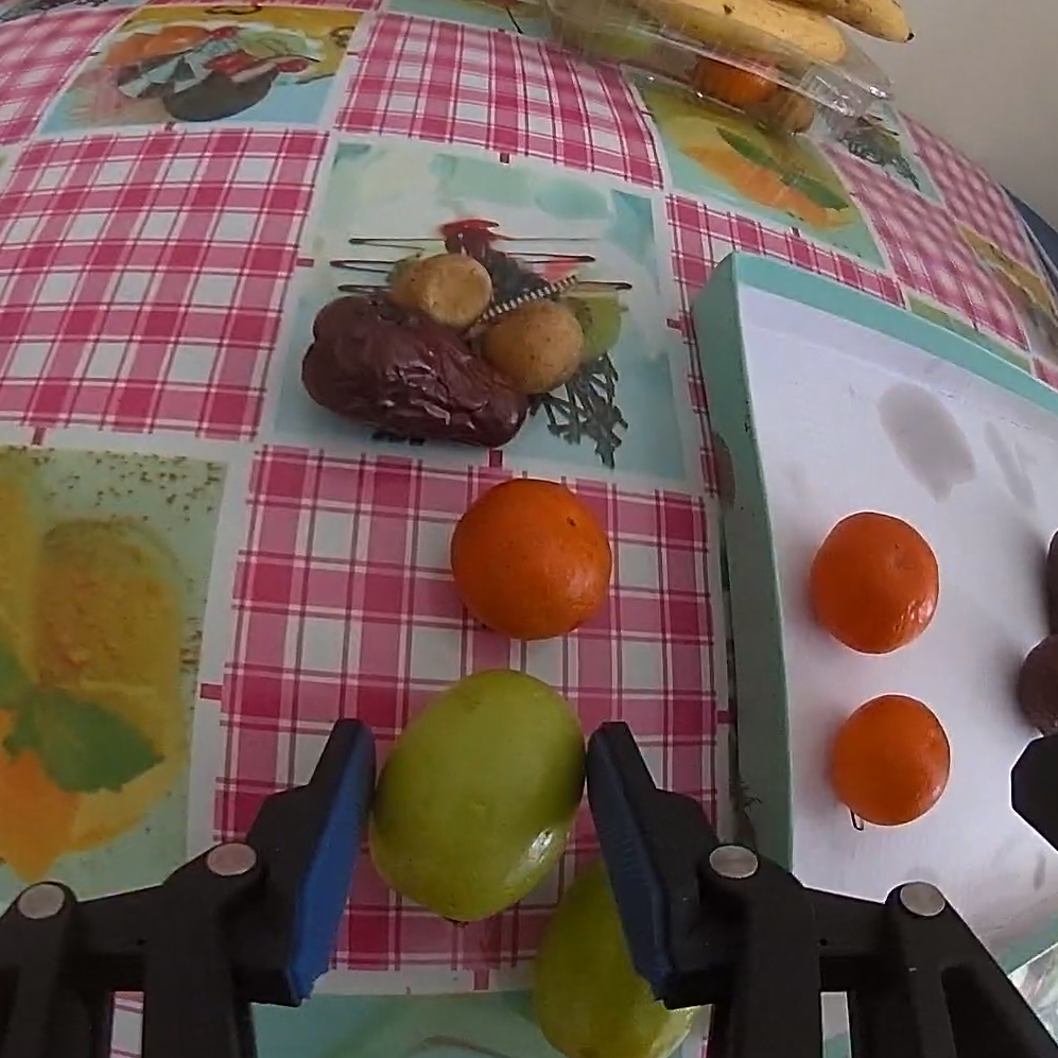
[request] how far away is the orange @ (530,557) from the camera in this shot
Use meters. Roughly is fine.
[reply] about 0.13 m
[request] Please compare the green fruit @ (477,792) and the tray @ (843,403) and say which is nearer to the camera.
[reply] the green fruit
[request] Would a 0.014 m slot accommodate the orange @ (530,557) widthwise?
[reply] no
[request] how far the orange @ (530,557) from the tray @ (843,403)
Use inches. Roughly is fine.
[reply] about 6 in
